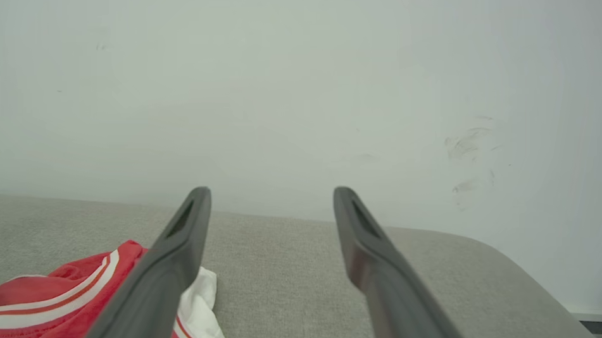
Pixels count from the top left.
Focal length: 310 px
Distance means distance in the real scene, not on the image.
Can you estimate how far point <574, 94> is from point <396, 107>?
34.2 cm.

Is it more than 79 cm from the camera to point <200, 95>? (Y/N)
N.

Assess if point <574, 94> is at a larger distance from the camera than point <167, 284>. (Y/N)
Y.

